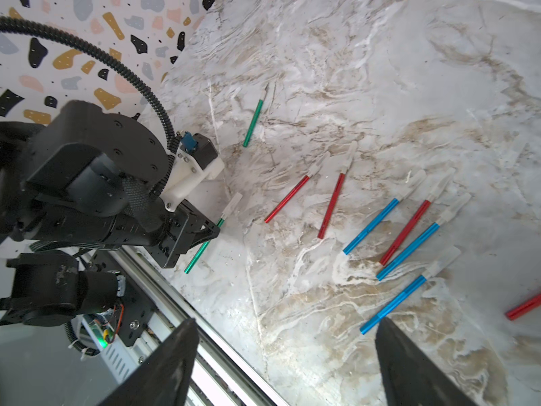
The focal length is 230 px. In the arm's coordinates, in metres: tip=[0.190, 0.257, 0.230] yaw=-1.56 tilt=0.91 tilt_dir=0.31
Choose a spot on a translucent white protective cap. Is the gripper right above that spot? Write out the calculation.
Translucent white protective cap: at (437, 189)
Spot straight below the gripper: (351, 313)
Error right in the image ≈ 0.118 m
Error up in the image ≈ 0.133 m
Image right, in the arm's axes = (cos(yaw), sin(yaw)) = (cos(-1.56), sin(-1.56)) = (0.011, -1.000)
Image up, in the arm's axes = (-sin(yaw), cos(yaw)) = (1.000, 0.011)
Move = error right * image right + error up * image up = 0.118 * (0.011, -1.000) + 0.133 * (1.000, 0.011) = (0.134, -0.117) m
New position = tip + move = (0.190, 0.257) + (0.134, -0.117) = (0.324, 0.140) m
Distance to move = sqrt(0.134^2 + (-0.117)^2) = 0.178 m
Lined up (within 0.02 m)? 0.178 >= 0.02, so no
